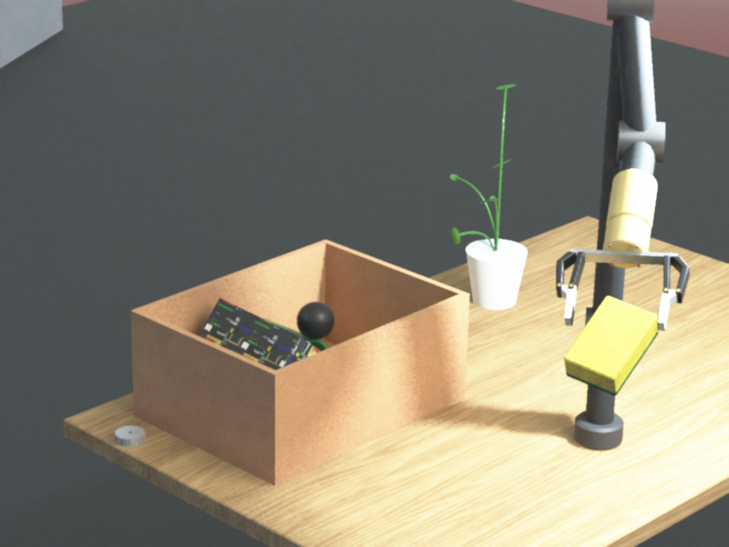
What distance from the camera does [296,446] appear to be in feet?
9.436

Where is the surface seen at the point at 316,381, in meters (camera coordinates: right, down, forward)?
(-0.066, 0.150, 2.868)

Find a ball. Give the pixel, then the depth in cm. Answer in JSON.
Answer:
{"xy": [315, 320], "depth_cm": 303.9}

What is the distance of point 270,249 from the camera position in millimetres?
6009

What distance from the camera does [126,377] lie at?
5200 millimetres

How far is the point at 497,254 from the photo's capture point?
3422 mm

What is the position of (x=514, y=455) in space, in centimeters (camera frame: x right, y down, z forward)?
(21.5, 26.0, 296.4)

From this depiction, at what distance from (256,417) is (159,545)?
1657mm

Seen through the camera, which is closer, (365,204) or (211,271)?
(211,271)

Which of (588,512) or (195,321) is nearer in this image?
(588,512)

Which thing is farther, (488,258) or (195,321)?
(488,258)

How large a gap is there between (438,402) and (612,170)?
19.86 inches

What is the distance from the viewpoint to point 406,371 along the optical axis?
9.880 feet

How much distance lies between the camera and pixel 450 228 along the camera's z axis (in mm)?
6189

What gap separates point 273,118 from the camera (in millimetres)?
7114

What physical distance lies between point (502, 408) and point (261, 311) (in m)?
0.400

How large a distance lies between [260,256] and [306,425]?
309.5 centimetres

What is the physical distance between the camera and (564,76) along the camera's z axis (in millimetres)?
7625
